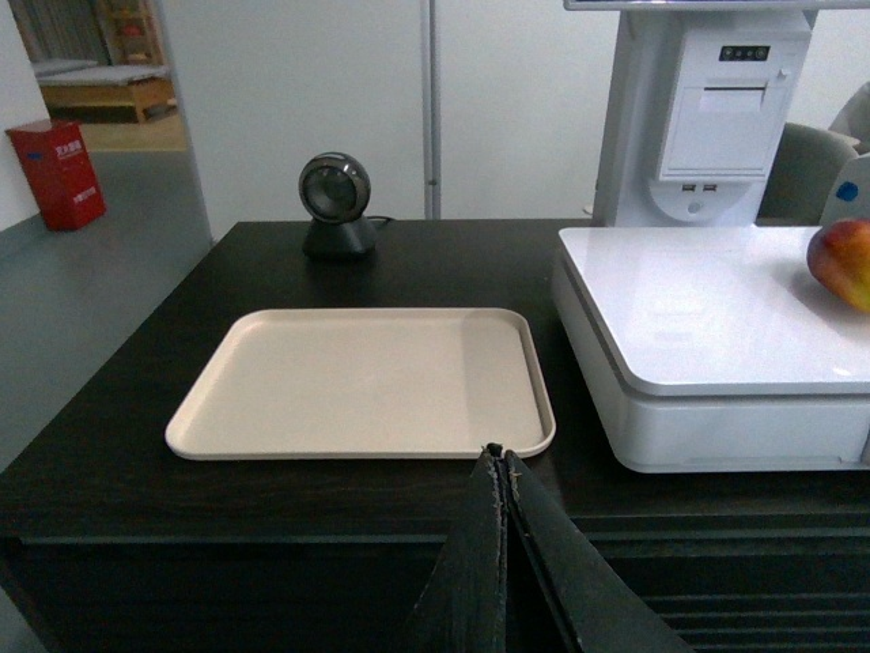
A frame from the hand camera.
For the next grasp on the mango near (843, 263), shift left or shift right?
Options: left | right
right

What's the forward offset of the mango near (843, 263) from the fingertips along the tool axis?
Options: 583 mm | 304 mm
304 mm

